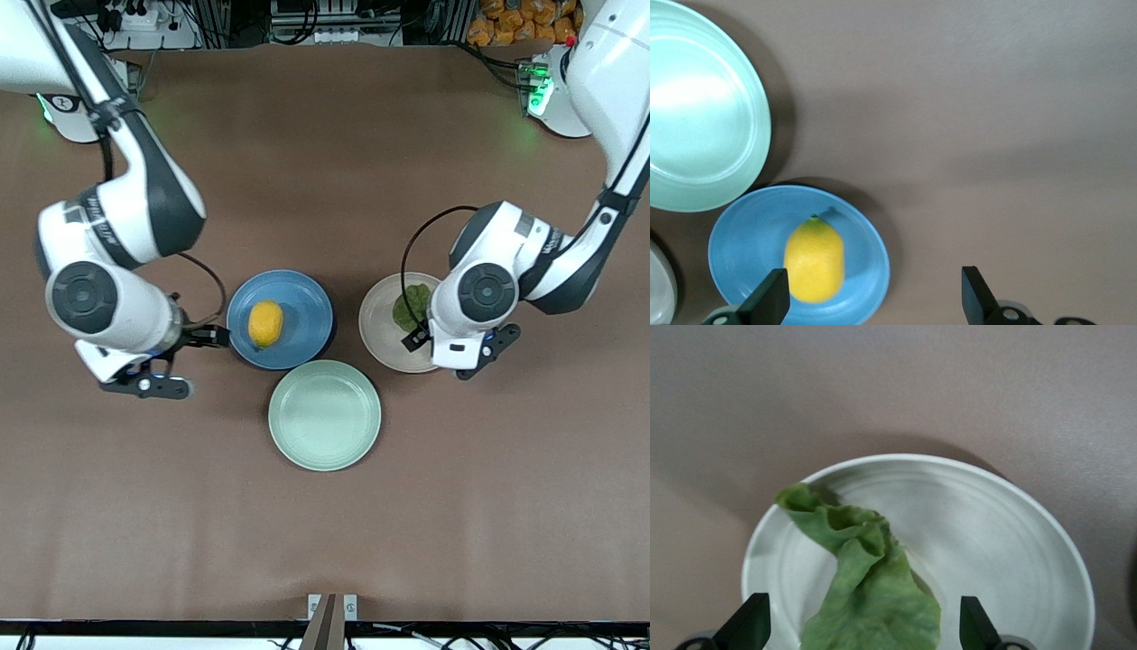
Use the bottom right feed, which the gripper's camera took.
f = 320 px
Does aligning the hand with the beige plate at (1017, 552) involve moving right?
yes

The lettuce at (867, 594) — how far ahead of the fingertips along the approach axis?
9 mm

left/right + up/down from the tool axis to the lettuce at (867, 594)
right 0 mm, then up 5 mm

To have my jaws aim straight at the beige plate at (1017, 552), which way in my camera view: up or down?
up

